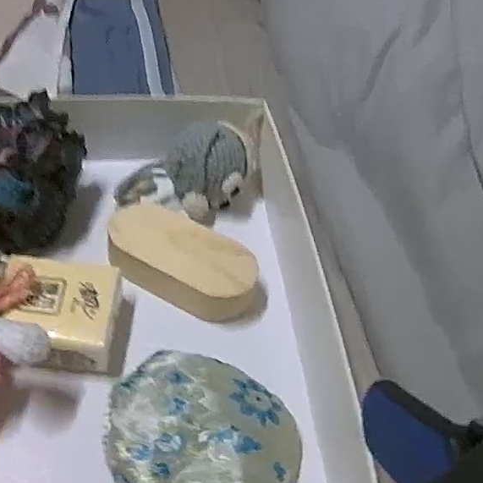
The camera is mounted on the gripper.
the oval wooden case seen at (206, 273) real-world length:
91 mm
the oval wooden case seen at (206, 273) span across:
47 mm
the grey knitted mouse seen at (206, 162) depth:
379 mm
